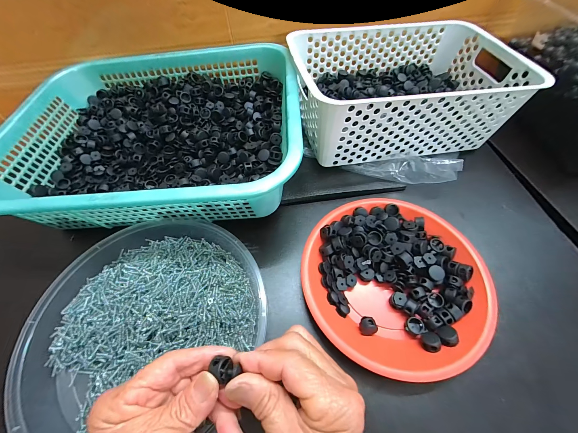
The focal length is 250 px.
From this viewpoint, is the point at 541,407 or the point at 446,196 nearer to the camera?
the point at 541,407

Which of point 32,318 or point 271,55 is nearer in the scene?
point 32,318

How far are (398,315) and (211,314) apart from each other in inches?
7.87

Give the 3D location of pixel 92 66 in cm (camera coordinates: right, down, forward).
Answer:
(-31.9, -24.3, 40.1)

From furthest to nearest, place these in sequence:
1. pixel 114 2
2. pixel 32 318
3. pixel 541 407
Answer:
1. pixel 114 2
2. pixel 32 318
3. pixel 541 407

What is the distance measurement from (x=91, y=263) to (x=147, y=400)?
20.1cm

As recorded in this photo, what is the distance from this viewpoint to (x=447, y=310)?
25.3 cm

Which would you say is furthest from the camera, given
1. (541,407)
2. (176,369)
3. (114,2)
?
(114,2)

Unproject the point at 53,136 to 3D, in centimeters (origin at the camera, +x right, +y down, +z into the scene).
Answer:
(-35.5, -12.0, 37.3)

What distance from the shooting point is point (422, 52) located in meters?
0.43

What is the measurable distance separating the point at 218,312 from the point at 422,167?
31.3 centimetres

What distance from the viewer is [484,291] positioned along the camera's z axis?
259mm

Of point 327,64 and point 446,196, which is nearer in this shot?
point 446,196

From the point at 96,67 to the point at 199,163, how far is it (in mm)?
254

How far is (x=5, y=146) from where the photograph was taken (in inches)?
12.41

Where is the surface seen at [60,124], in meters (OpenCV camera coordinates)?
(-0.355, -0.143, 0.384)

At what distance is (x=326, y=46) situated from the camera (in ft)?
1.30

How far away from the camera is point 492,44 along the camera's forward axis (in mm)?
364

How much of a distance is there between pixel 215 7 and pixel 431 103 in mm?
347

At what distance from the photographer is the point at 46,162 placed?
35.8 centimetres

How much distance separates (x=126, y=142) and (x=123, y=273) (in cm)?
22.1

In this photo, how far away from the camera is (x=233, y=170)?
1.163 ft

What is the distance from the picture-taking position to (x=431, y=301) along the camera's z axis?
0.28m
